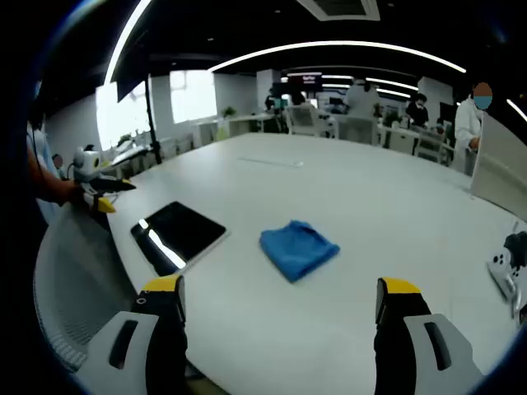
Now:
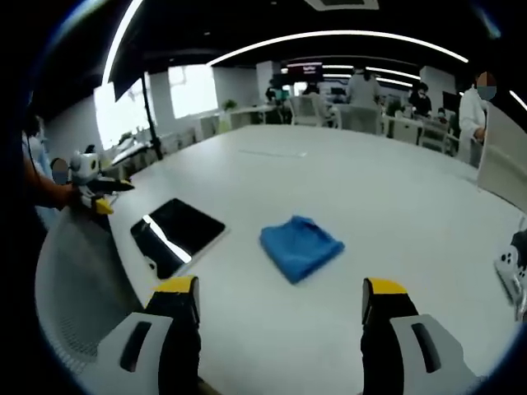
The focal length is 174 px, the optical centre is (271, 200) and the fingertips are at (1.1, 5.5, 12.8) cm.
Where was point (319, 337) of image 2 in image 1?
[316, 334]
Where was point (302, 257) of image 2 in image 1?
[300, 258]
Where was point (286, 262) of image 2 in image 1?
[285, 262]
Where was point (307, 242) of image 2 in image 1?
[305, 244]
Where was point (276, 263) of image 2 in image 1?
[275, 264]
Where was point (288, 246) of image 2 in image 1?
[287, 248]
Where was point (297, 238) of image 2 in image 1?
[296, 241]
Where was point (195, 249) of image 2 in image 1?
[196, 251]
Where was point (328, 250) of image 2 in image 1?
[324, 252]
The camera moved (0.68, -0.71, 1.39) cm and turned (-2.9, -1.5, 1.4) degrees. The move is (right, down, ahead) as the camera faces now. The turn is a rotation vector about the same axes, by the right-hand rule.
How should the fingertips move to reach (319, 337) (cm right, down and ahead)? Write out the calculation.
Match in image 1: (316, 334)
Lens distortion: too large to triangulate
Depth ≈ 14.1 cm
Right of the camera ≈ 5.2 cm
Down from the camera ≈ 15.0 cm
Offset = (right, down, depth) − fingertips = (5.2, 15.0, 14.1) − (1.1, 5.5, 12.8) = (4.1, 9.5, 1.3) cm
Between the fingers? no
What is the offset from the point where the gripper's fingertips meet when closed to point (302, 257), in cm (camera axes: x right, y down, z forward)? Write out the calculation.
Match in image 1: (300, 258)
Lens distortion: small
Without the rotation = (300, 258) rotated by (2.9, 1.5, -1.4) degrees = (306, 248)
Shift in y = 248 − 257 = -9 px, too small to triangulate
Depth ≈ 21.9 cm
Right of the camera ≈ 4.2 cm
Down from the camera ≈ 7.5 cm
Offset = (right, down, depth) − fingertips = (4.2, 7.5, 21.9) − (1.1, 5.5, 12.8) = (3.1, 2.0, 9.1) cm
Between the fingers? no
